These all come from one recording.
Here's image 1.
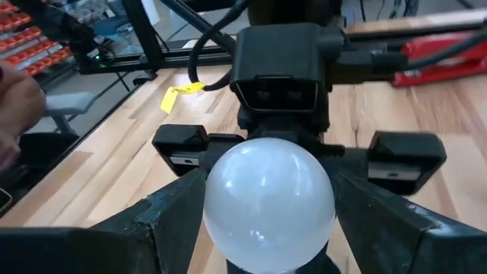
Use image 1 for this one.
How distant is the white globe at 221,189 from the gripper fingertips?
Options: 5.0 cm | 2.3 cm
2.3 cm
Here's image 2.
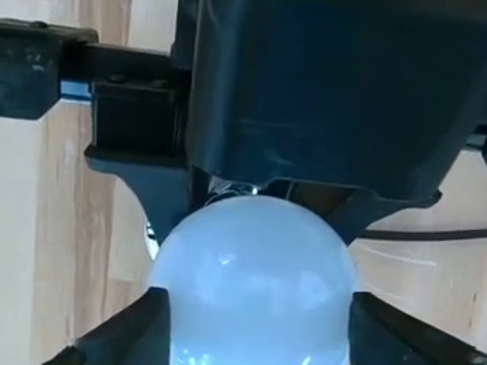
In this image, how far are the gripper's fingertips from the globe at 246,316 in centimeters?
0.5 cm
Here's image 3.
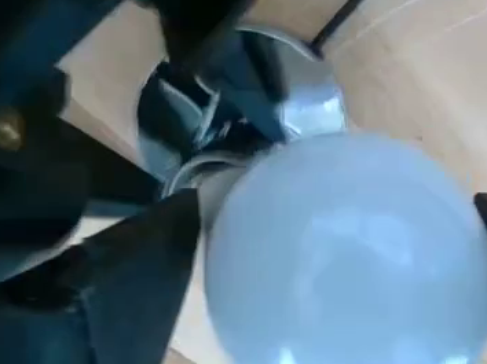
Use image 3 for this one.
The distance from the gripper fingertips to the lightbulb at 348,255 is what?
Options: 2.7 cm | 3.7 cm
2.7 cm
